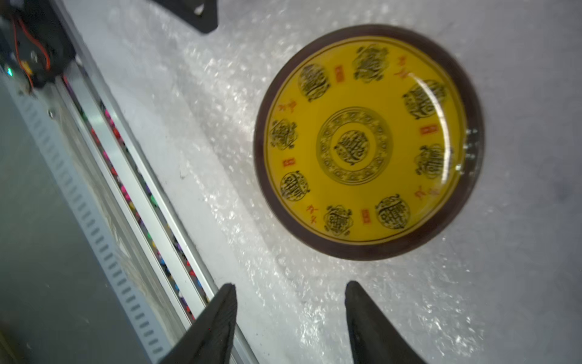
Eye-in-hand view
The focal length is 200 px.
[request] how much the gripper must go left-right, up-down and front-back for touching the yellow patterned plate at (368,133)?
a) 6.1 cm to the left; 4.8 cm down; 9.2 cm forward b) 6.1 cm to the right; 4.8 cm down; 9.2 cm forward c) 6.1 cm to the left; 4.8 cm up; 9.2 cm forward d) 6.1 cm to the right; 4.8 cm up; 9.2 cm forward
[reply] d
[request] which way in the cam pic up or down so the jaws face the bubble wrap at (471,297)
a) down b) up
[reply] a
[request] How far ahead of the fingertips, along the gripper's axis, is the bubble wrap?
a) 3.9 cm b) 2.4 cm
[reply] a
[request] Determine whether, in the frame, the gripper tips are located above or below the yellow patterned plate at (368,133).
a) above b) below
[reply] b
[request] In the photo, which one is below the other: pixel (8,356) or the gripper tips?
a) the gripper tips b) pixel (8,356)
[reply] b
